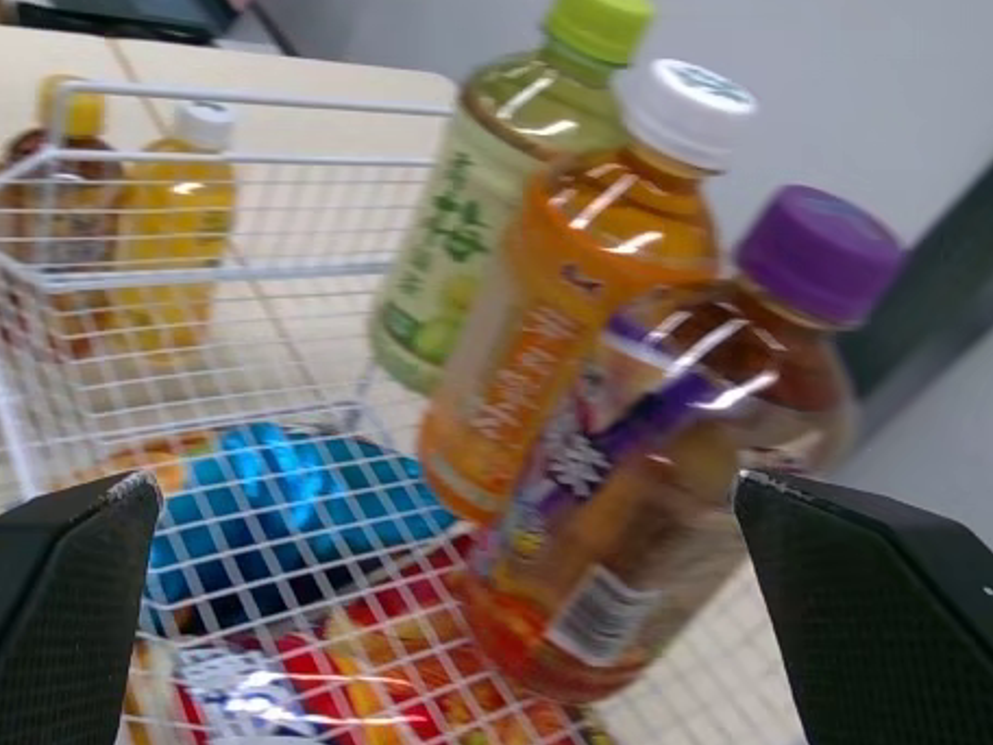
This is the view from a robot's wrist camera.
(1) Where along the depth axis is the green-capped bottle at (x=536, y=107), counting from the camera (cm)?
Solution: 28.6 cm
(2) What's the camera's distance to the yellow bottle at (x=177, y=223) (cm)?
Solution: 45.0 cm
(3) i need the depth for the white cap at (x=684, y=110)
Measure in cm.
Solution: 22.6 cm
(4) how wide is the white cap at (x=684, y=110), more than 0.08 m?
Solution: no
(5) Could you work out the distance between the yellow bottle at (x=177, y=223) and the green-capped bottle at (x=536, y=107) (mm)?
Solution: 230 mm
